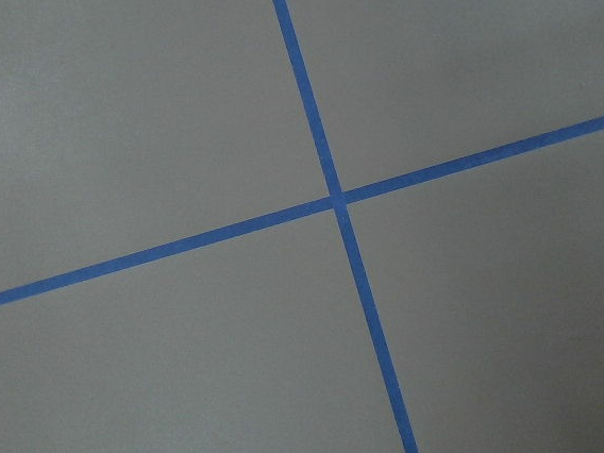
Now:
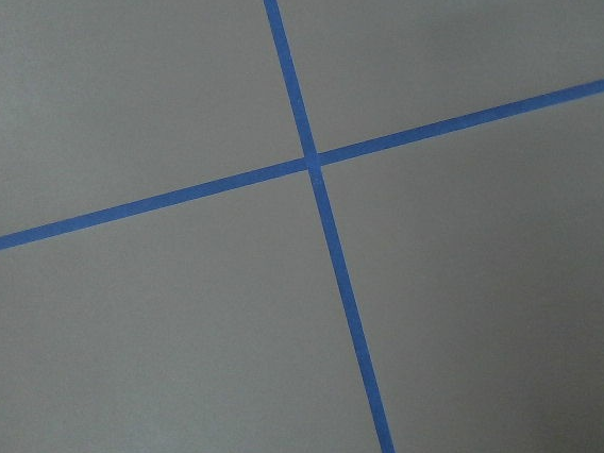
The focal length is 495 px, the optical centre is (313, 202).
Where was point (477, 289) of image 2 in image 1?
[507, 323]
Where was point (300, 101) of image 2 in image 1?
[324, 141]
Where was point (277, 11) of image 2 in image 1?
[298, 53]
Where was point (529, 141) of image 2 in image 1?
[553, 174]
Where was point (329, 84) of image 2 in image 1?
[352, 123]
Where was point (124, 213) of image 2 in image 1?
[155, 255]
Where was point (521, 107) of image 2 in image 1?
[544, 141]
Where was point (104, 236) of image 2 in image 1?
[136, 279]
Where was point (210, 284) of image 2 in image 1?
[240, 324]
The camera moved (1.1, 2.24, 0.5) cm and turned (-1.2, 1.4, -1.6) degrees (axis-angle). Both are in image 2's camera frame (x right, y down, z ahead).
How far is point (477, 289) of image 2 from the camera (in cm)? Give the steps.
Match in image 1: (507, 323)
Lens distortion: small
Corrected for the turn = (507, 323) rotated by (1.2, -1.4, 1.6) degrees = (489, 316)
Shift in y = 316 − 289 = 27 px
Pixels from centre = 316 − 202 = 114 px
Depth = (focal length × move down − pixels from centre × move ahead) / shift = (495 × 2.24 − 114 × 0.5) / 27 = (1108.8 − 57) / 27 = 1051.8 / 27 = 39.0 cm
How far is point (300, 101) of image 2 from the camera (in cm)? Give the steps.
Match in image 1: (324, 141)
Lens distortion: small
Corrected for the turn = (324, 141) rotated by (1.2, -1.4, 1.6) degrees = (314, 131)
Shift in y = 131 − 101 = 30 px
Pixels from centre = 131 − 202 = -71 px
Depth = (focal length × move down − pixels from centre × move ahead) / shift = (495 × 2.24 − (-71) × 0.5) / 30 = (1108.8 − (-35.5)) / 30 = 1144.3 / 30 = 38.1 cm
